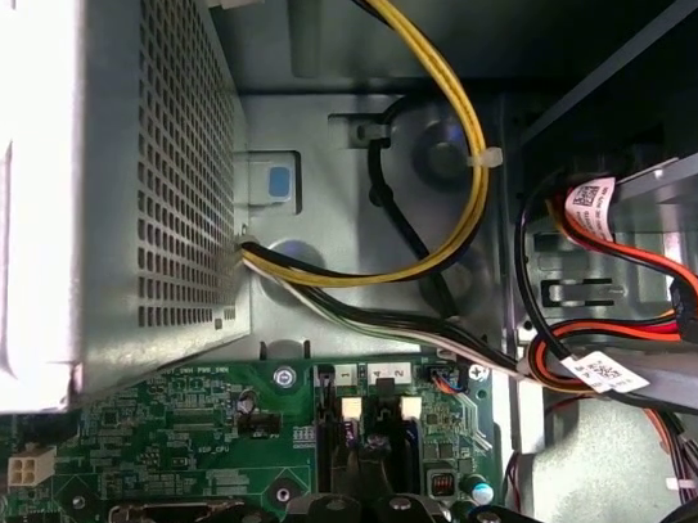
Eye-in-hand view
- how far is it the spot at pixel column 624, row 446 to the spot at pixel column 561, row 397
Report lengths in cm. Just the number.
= 3.5
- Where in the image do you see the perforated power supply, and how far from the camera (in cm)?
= column 109, row 175, 6.1cm
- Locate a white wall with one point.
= can't see any white wall
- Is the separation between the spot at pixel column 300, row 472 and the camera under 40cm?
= yes
